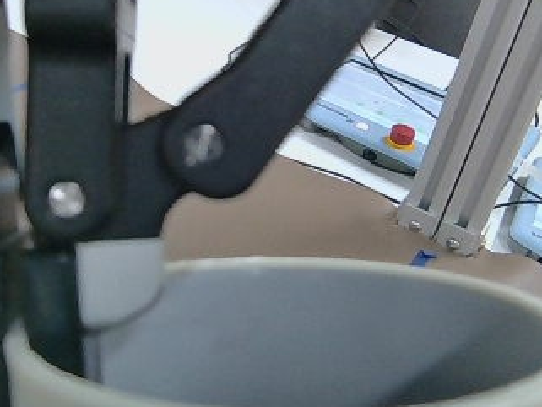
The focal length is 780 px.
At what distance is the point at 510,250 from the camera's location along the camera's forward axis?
84.9cm

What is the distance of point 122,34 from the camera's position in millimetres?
99

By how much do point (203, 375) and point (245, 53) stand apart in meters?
0.071

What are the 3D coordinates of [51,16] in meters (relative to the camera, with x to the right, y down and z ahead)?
(-0.026, -0.022, 0.091)

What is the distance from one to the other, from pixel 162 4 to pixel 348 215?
0.724 m

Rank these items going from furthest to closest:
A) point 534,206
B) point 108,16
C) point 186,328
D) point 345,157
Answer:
point 345,157, point 534,206, point 186,328, point 108,16

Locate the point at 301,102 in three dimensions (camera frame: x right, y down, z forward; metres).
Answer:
(0.004, -0.013, 0.100)

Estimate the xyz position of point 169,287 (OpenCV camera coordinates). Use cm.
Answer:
(-1.9, 1.5, 14.3)

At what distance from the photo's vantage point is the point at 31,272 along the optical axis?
10.2 centimetres

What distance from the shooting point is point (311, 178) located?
69.4cm

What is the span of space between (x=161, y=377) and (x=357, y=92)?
0.939m

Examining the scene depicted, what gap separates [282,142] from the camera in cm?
10.1

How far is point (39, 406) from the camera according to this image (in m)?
0.092

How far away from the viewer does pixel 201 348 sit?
0.482 ft

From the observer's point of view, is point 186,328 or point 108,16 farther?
point 186,328

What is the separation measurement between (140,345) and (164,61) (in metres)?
0.970

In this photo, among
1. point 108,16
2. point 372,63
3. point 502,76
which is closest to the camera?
point 108,16

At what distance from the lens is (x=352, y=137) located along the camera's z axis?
950mm

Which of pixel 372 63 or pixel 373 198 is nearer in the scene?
pixel 373 198

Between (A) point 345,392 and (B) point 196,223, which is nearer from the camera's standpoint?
(A) point 345,392

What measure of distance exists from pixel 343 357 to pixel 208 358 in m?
0.026

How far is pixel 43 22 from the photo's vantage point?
0.300 feet
